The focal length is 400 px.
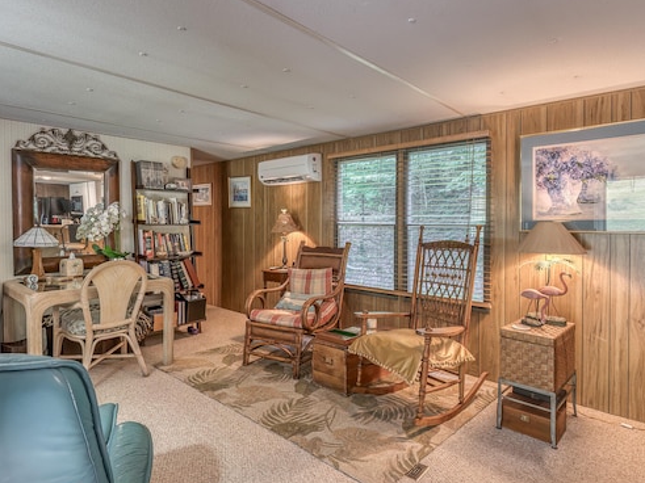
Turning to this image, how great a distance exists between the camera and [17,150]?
3.88 m

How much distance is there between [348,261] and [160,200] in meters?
2.41

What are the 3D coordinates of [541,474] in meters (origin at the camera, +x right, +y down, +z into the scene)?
(1.19, 1.26, 2.14)

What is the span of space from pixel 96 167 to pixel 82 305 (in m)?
1.81

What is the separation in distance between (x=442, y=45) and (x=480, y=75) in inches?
22.1

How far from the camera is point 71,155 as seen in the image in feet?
13.9

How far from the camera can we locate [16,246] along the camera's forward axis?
3.80 metres

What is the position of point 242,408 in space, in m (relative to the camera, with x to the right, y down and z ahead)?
(-0.58, 1.21, 2.92)

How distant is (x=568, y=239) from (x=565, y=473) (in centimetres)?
144

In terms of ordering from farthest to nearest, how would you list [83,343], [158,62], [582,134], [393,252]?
[393,252] → [83,343] → [582,134] → [158,62]

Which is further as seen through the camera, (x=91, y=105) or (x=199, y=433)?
(x=91, y=105)

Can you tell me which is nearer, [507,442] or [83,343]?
[507,442]

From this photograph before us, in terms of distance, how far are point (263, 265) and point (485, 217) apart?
3.10 metres

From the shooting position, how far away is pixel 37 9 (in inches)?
71.5

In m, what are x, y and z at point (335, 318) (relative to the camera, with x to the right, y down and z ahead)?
(0.14, 0.75, 3.91)

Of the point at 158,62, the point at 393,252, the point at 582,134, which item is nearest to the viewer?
the point at 158,62

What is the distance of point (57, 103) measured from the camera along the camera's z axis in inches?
129

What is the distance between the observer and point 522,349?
2571 mm

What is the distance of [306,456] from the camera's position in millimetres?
2324

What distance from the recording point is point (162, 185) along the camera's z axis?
4812 millimetres

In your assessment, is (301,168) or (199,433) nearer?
(199,433)

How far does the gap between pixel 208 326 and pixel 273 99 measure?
129 inches

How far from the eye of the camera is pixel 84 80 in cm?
274
